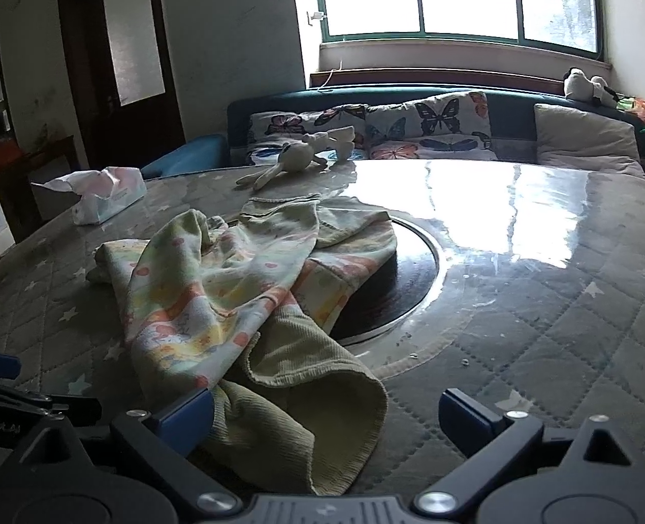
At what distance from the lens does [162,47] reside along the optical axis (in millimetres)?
1845

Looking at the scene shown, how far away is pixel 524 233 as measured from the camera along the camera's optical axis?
35.6cm

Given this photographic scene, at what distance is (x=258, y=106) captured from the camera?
1.838 m

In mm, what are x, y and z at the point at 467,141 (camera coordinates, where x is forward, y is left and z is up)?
(1600, -663, 570)

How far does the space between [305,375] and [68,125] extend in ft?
9.444

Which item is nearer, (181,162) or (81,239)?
(81,239)

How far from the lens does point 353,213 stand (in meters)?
0.413

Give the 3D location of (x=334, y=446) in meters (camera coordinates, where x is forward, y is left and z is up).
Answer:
(0.173, -0.006, -0.092)

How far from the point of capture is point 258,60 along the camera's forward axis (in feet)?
6.009

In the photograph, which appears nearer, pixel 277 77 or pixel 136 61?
pixel 277 77

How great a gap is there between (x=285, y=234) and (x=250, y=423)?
0.245 metres

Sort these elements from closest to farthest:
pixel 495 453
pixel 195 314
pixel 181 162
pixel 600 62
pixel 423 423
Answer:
pixel 495 453
pixel 423 423
pixel 195 314
pixel 181 162
pixel 600 62

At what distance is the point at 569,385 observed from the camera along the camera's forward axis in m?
0.183

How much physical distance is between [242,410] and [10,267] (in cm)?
55.9

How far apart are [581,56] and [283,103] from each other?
84.79 inches

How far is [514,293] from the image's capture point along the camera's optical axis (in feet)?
0.885

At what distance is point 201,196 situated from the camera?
1.852 feet

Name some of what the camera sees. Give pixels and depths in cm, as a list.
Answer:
- turntable (408,279): 30.3 cm
